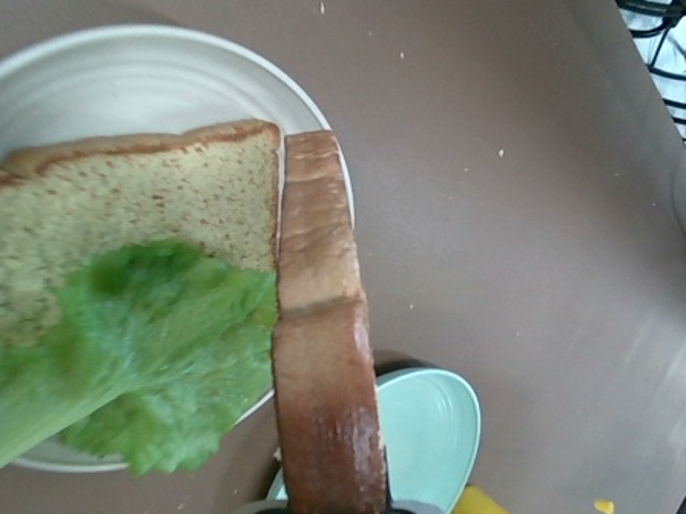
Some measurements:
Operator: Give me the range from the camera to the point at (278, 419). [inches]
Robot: Roughly 4.6 inches from the viewpoint.
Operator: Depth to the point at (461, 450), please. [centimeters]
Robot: Estimated at 49.2 centimeters.
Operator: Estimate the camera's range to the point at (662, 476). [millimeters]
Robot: I'd say 988 millimeters.
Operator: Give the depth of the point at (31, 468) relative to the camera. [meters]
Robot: Close to 0.289 meters.
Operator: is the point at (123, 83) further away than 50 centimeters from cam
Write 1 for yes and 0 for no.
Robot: 0
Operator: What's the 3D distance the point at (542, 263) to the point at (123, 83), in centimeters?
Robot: I'd say 37.6 centimeters.
